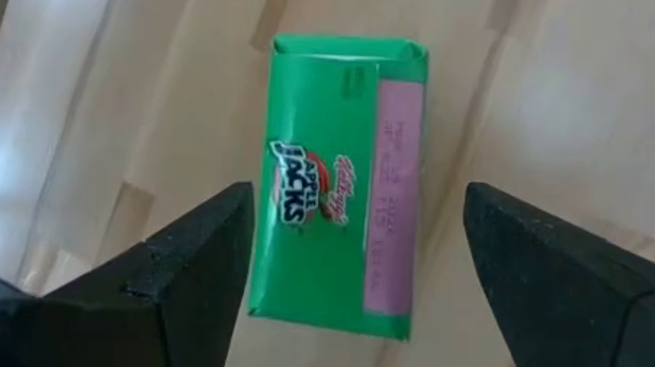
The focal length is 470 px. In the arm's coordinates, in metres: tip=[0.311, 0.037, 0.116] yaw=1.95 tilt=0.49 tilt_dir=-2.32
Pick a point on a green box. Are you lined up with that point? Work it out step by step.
Green box: at (342, 199)
Spot straight below the gripper: (361, 202)
Error right in the picture ≈ -0.004 m
Error up in the picture ≈ 0.001 m
Picture right, in the arm's axes = (cos(yaw), sin(yaw)) = (cos(1.95), sin(1.95)) = (-0.370, 0.929)
Picture up, in the arm's axes = (-sin(yaw), cos(yaw)) = (-0.929, -0.370)
Move = error right × picture right + error up × picture up = -0.004 × (-0.370, 0.929) + 0.001 × (-0.929, -0.370) = (0.001, -0.004) m
New position = tip + move = (0.311, 0.037) + (0.001, -0.004) = (0.312, 0.033) m
Length of the move = √(0.001² + (-0.004)²) = 0.004 m
Lined up (within 0.02 m)? 0.004 < 0.02, so yes
